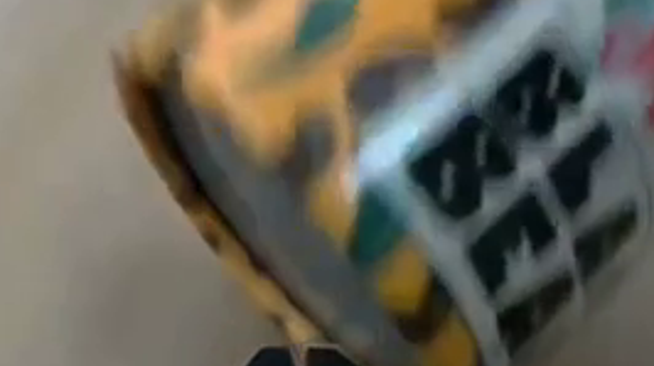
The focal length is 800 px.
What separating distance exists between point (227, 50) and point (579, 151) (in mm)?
35

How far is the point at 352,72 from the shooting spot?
0.073 meters

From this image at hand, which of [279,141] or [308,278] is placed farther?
[308,278]

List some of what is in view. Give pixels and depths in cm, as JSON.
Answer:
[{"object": "yellow spotted bean can", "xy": [480, 89], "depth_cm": 7.5}]

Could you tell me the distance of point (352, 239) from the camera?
7.1cm

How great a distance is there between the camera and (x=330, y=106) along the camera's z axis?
2.83 inches

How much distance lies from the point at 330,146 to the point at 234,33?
0.047 ft

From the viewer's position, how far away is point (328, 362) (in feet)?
0.323

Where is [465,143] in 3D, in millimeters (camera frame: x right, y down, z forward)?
(12, -3, 74)

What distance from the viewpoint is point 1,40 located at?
0.164 metres

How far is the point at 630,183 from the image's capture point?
0.085m

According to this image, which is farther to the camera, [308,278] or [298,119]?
[308,278]

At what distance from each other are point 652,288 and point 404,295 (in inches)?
5.98

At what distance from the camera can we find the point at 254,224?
97 mm

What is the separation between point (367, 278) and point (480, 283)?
0.037 ft

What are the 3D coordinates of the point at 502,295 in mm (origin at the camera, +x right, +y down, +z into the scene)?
(17, 11, 79)

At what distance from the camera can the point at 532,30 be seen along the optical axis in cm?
7.7
